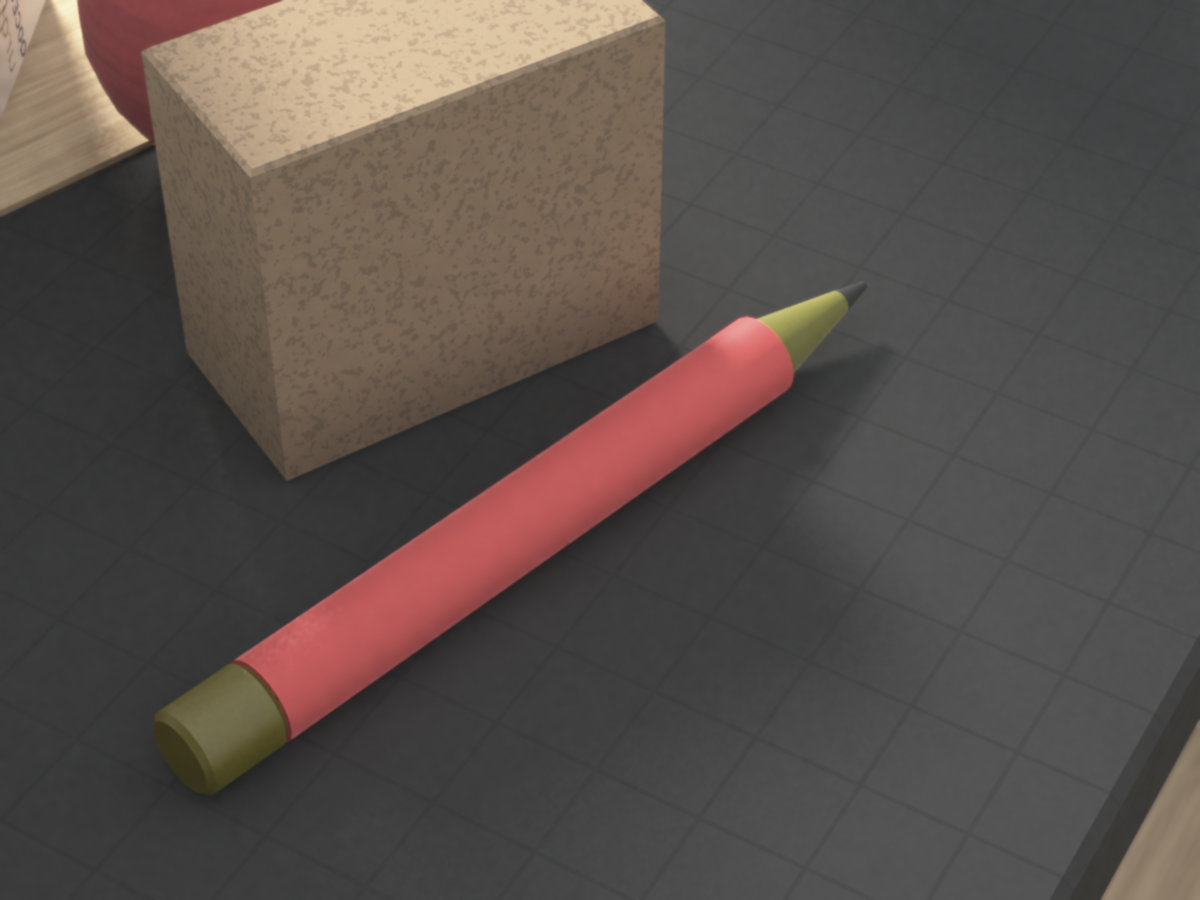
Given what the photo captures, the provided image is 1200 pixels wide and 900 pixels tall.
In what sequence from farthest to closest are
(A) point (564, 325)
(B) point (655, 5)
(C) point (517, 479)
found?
(B) point (655, 5), (A) point (564, 325), (C) point (517, 479)

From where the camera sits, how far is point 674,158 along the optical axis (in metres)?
0.47

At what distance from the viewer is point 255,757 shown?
1.186 feet

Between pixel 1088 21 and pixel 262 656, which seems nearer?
pixel 262 656

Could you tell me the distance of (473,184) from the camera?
0.39 m

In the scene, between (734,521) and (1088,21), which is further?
(1088,21)

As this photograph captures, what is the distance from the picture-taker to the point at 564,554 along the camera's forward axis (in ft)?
1.31

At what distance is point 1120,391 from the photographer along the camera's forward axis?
424mm

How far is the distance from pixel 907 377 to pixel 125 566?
0.13 meters

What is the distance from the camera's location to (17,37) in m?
0.48

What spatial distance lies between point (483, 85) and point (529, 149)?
1.7 centimetres

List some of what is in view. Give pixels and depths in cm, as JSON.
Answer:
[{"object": "marker", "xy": [484, 546], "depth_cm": 38.2}]

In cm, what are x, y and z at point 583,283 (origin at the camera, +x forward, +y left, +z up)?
(41.9, 0.3, 2.7)

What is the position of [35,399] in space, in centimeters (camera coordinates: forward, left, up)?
(42.2, 9.3, 0.8)

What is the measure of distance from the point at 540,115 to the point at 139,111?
84mm

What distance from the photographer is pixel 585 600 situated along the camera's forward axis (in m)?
0.39

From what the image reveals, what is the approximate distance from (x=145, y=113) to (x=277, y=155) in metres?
0.08

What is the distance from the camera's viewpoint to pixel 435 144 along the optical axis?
38.1cm
